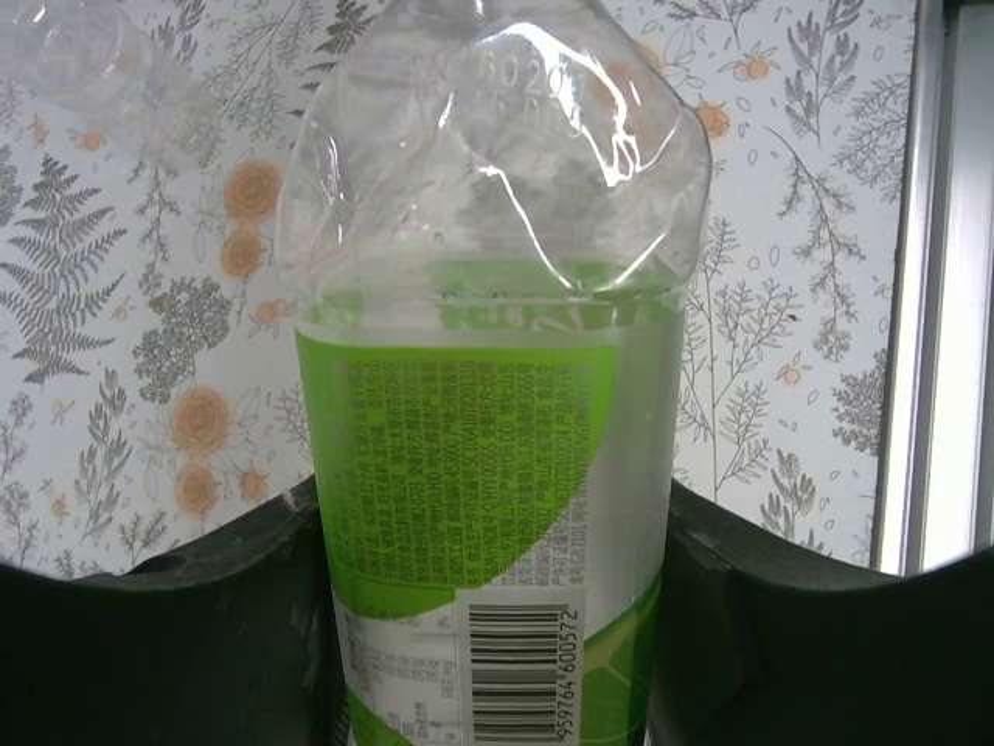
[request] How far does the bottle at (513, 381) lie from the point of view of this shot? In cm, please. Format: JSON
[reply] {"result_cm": 6.8}
